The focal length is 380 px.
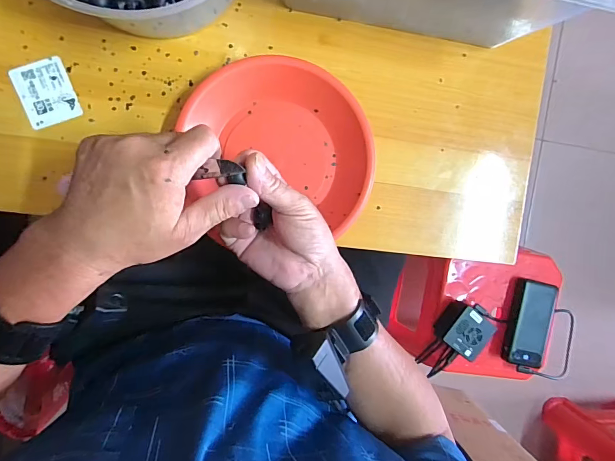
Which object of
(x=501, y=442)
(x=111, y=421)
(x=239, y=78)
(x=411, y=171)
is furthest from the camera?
(x=501, y=442)

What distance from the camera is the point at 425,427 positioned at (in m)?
0.363

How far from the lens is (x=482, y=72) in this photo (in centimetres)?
41.6

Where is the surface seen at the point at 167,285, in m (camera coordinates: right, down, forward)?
(-0.171, 0.068, 0.465)

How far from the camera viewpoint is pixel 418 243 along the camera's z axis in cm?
43.2

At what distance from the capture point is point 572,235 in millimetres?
1168

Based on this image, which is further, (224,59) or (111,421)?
(224,59)

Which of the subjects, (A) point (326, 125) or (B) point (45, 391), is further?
(B) point (45, 391)

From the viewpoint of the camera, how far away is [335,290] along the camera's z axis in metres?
0.338

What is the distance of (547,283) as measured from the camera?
2.209 ft

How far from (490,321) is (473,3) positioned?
0.497 metres

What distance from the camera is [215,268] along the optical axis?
0.492m

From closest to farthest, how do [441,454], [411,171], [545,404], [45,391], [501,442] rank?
[441,454]
[411,171]
[45,391]
[501,442]
[545,404]

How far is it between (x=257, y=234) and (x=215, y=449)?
0.170 m

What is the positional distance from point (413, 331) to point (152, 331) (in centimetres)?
50.1

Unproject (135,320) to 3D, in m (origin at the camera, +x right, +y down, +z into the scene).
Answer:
(-0.200, 0.105, 0.440)

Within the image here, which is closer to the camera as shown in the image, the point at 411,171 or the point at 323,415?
the point at 323,415

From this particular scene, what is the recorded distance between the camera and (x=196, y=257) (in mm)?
482

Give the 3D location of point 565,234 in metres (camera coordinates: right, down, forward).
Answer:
(0.826, 0.013, 1.189)

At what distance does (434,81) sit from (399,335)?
1.765 ft

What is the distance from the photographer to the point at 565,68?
1.086 meters

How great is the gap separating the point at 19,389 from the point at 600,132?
1.489 meters

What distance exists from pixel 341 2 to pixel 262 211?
21.7 centimetres
